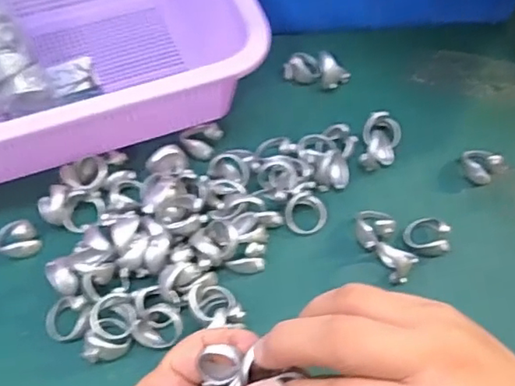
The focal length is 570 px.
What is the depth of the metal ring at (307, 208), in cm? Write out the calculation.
Endpoints: (305, 190), (305, 236)
Physical size ≈ 2.9 cm
Apparent size = 236 - 190 = 46 px
Depth = focal length * physical size / apparent size = 570 * 2.9 / 46 = 35.9 cm
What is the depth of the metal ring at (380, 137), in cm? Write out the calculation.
Endpoints: (381, 111), (373, 171)
Physical size ≈ 4.1 cm
Apparent size = sqrt((381 - 373)^2 + (171 - 111)^2) = 61 px
Depth = focal length * physical size / apparent size = 570 * 4.1 / 61 = 38.3 cm
